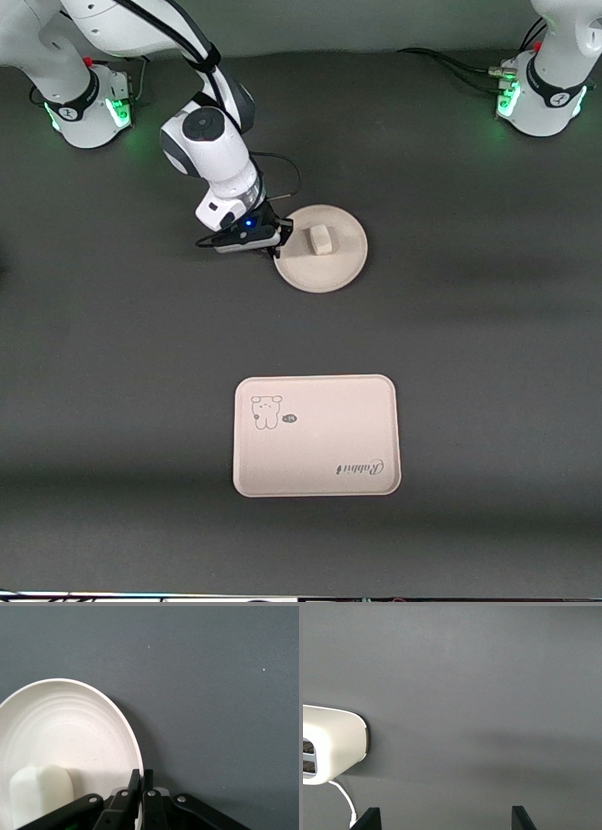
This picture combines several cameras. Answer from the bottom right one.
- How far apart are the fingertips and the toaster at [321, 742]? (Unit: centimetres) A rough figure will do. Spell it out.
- Thirty-seven centimetres.
